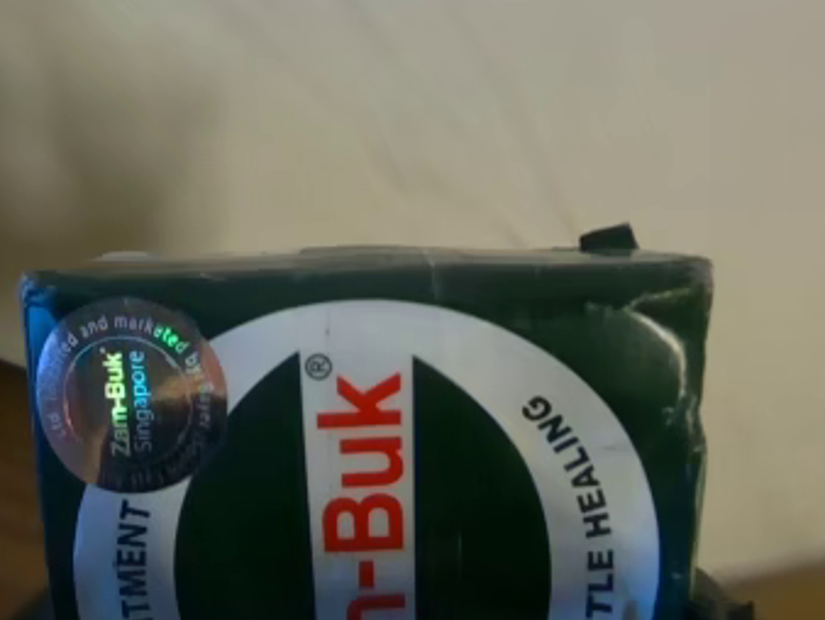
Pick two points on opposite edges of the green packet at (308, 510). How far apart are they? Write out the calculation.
Actual size ~ 5.9 cm
Opposite edges: (44, 519), (698, 499)
Size in pixels = sqrt((698 - 44)**2 + (519 - 499)**2) = 654 px
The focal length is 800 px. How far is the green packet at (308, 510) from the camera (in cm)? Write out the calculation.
Depth = focal length * actual size / size in pixels = 800 * 5.9 / 654 = 7.2 cm
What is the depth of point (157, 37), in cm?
14.4
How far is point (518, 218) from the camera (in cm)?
20.0
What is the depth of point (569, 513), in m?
0.071
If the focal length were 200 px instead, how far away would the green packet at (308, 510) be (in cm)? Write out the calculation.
Depth = focal length * actual size / size in pixels = 200 * 5.9 / 654 = 1.8 cm
